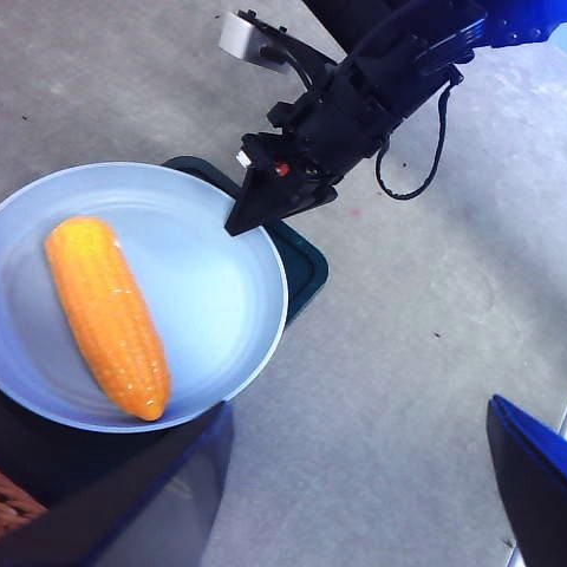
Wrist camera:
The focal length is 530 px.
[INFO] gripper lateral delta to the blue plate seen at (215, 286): 11.1 centimetres left.
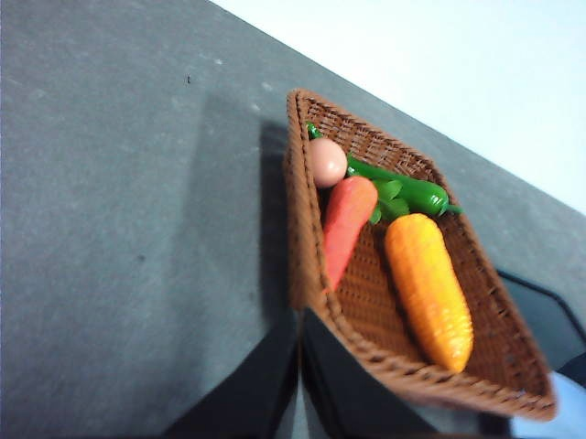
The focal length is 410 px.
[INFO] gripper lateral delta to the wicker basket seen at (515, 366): 15.4 centimetres right.
